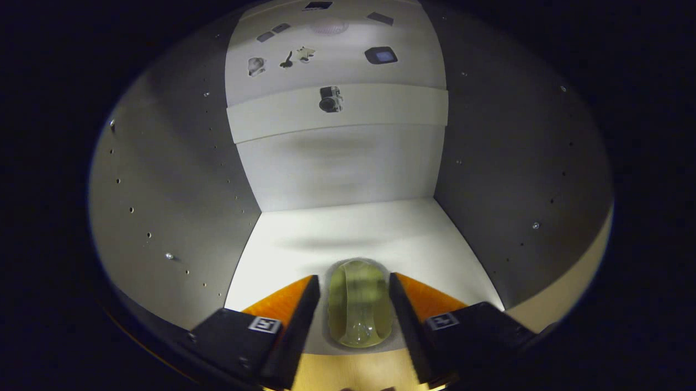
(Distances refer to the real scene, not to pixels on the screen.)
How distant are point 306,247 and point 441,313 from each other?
0.203 m

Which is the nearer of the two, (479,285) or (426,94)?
(479,285)

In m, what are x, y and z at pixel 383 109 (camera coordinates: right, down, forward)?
(0.048, -0.137, 0.222)

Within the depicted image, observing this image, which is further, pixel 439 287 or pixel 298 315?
pixel 439 287

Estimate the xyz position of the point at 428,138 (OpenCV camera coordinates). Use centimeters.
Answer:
(12.2, -10.3, 24.8)

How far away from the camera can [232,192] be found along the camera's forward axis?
0.758ft

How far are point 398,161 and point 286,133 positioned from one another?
17.6 cm

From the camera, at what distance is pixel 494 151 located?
0.148 m

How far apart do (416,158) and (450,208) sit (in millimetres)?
108

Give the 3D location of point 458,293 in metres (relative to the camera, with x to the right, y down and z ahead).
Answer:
(0.126, 0.127, 0.148)

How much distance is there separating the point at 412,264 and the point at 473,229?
0.337 ft

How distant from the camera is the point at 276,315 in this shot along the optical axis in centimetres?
7.7

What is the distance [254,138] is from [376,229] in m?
0.242

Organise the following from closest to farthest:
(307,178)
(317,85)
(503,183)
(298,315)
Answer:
(298,315) < (503,183) < (317,85) < (307,178)

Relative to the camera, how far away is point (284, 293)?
0.358 ft

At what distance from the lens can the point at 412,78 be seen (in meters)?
0.190

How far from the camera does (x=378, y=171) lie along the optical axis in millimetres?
283

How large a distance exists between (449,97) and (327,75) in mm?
179

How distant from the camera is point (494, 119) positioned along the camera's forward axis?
0.132 m

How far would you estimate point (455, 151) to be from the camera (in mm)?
227

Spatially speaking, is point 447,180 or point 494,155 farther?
point 447,180

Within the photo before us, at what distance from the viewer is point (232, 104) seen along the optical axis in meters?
0.194

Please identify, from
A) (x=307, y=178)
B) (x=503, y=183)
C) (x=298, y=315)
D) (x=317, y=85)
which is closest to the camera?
(x=298, y=315)
